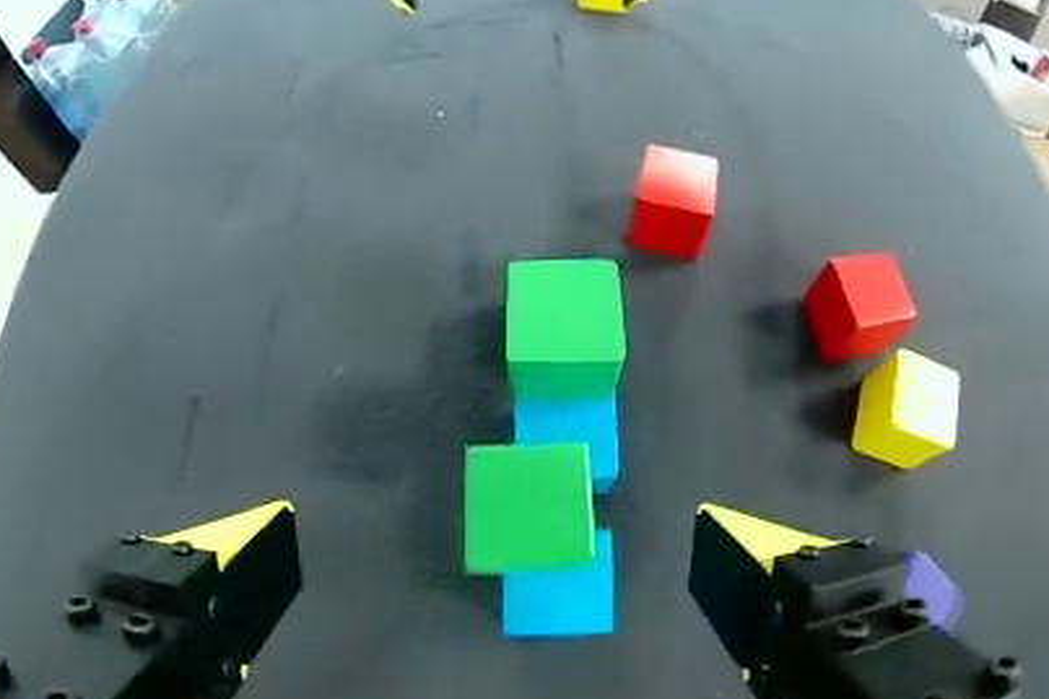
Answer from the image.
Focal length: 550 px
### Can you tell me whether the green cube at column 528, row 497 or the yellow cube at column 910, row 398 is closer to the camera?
The nearer one is the green cube.

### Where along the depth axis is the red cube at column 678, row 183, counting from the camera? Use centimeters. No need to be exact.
Estimated at 20 centimeters.

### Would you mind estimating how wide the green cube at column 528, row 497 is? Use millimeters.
29 millimeters or so.

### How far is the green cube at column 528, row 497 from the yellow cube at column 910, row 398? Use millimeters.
I get 136 millimeters.

